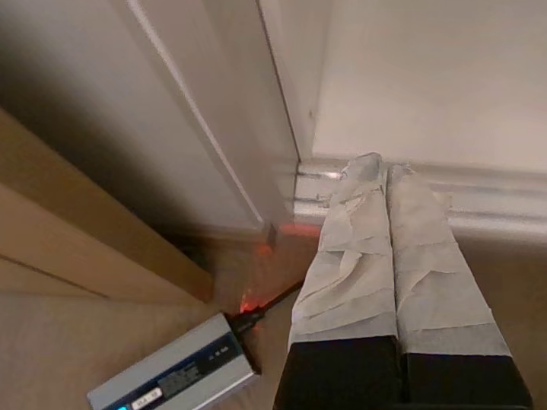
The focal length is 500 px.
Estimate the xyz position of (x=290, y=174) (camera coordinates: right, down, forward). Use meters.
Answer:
(0.026, -0.045, 0.724)

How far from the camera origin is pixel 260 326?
2.482 feet

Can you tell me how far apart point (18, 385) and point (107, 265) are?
34.9cm

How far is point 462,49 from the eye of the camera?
2.640 ft

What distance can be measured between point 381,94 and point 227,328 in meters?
0.439

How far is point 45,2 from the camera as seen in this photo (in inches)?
13.34

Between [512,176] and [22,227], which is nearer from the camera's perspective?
[22,227]

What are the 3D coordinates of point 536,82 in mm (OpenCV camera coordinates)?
(434, -202, 760)

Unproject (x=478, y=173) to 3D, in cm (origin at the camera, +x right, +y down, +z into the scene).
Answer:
(31.7, -5.0, 72.7)

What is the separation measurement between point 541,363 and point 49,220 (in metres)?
0.656

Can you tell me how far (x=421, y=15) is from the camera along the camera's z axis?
84.5 cm

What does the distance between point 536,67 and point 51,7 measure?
28.85 inches

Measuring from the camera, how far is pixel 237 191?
630 mm

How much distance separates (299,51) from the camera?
2.002 feet

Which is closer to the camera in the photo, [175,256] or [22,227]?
[22,227]

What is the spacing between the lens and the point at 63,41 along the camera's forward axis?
14.79 inches

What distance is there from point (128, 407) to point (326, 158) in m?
0.449

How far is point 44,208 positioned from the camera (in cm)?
39.1

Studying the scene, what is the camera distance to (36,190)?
38.0 cm

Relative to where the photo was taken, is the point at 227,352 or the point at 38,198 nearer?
the point at 38,198

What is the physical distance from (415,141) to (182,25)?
48.9 cm
